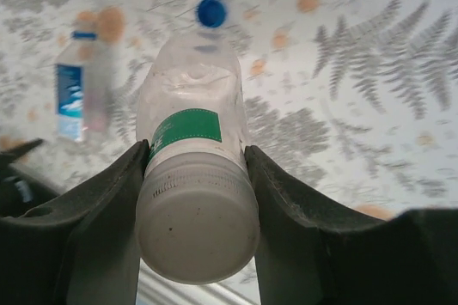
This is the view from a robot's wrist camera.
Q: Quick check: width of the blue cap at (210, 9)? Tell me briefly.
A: Around 3.2 cm, I'd say.
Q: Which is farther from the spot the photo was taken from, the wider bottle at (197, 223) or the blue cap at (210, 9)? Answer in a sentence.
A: That's the blue cap.
